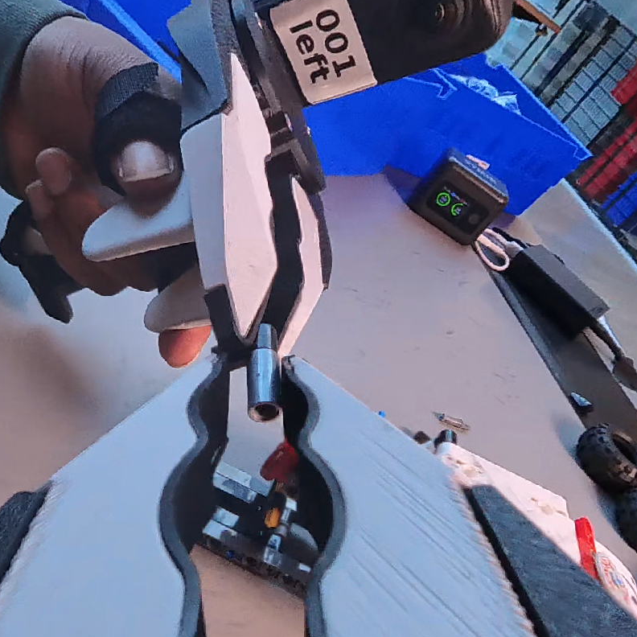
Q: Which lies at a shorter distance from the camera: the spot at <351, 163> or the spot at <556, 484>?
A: spot at <556, 484>
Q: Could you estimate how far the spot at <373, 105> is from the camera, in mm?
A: 565
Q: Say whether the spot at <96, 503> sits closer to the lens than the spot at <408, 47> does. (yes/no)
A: yes
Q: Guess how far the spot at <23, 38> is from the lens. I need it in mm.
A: 255
